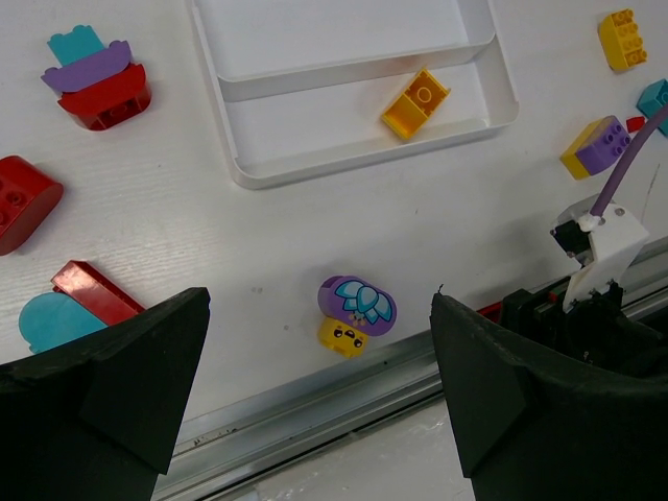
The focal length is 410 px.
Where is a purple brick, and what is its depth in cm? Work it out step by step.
Location: (606, 143)
Edges: (585, 169), (621, 125)
Apparent size = sqrt((621 - 585)^2 + (169 - 125)^2) = 57 px
True size: about 5.6 cm
Depth = focal length * true size / apparent size = 410 * 5.6 / 57 = 40.3 cm
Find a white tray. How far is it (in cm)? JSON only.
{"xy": [300, 103], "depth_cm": 35.8}
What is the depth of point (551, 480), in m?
0.070
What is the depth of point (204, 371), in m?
0.328
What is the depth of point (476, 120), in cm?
41.0
